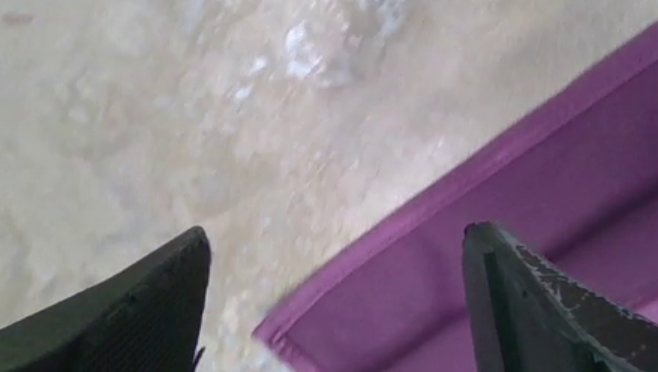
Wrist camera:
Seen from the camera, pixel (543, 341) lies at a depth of 3.9 inches.
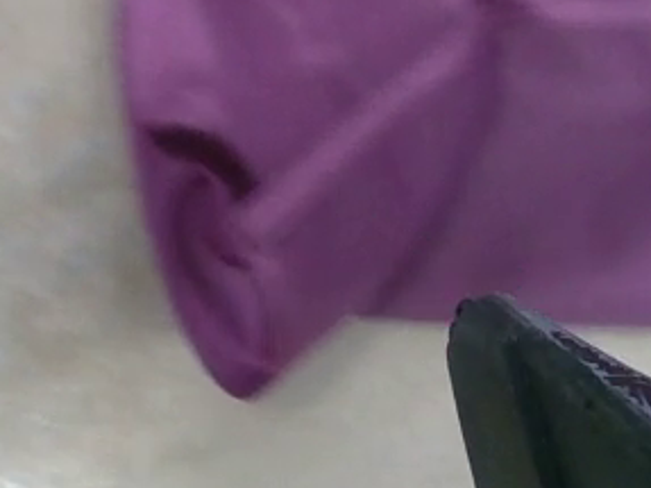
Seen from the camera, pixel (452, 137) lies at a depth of 11.1 inches.
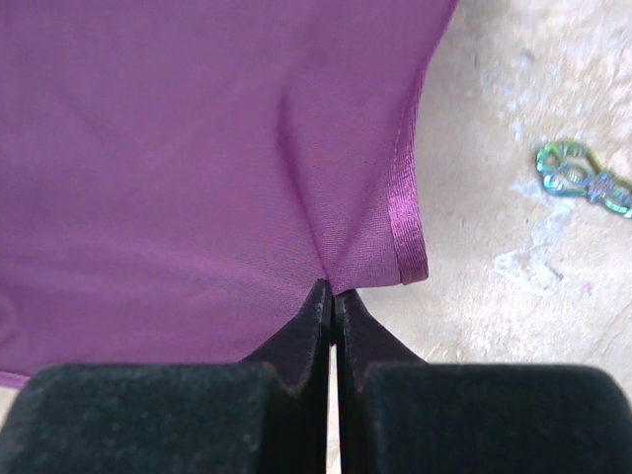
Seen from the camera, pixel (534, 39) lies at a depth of 7.5 inches.
